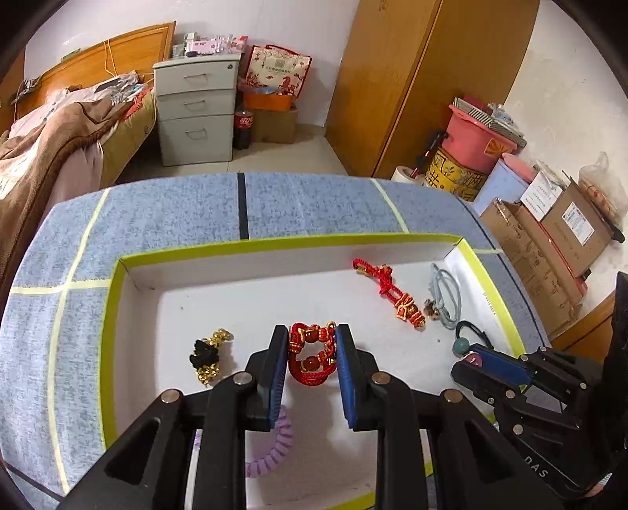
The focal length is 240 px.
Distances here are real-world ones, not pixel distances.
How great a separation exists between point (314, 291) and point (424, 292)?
0.094 meters

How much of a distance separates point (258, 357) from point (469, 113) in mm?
1020

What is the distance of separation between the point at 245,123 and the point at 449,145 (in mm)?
1011

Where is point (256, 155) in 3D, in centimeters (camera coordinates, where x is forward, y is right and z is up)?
(121.0, -29.7, 63.2)

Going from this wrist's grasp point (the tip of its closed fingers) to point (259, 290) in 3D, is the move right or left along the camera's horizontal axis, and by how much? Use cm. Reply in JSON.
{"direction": "left", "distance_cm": 3.3}

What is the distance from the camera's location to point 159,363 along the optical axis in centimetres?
11.3

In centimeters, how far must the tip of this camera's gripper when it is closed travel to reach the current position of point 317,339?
0.6

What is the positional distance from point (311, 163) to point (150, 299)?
1.301m

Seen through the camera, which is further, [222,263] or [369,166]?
[369,166]

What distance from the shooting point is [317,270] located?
171mm

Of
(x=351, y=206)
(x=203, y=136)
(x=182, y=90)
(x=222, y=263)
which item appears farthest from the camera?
(x=203, y=136)

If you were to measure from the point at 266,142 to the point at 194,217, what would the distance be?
4.484ft

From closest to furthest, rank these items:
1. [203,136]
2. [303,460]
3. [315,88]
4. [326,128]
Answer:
[303,460] → [203,136] → [315,88] → [326,128]

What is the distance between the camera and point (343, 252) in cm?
16.7

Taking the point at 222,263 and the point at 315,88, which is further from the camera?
the point at 315,88

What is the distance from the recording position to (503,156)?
64.8 centimetres

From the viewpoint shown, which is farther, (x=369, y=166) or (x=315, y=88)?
(x=315, y=88)

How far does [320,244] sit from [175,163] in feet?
4.062

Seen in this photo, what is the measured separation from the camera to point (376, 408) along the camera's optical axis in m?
0.068

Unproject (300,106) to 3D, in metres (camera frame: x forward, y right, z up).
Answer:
(1.342, -0.068, 1.090)

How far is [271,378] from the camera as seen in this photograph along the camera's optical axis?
81 mm

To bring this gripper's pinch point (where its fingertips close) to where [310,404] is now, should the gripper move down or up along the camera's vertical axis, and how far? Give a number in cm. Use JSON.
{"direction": "down", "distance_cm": 4.0}

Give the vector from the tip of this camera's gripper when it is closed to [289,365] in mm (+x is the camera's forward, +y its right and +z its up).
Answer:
(-13, -10, -15)

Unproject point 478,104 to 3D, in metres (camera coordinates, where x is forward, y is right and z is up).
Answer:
(0.593, 0.649, 0.638)

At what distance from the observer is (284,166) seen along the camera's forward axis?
3.934ft

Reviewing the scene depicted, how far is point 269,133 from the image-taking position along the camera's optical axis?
4.141 feet

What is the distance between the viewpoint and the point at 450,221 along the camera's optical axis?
0.863ft
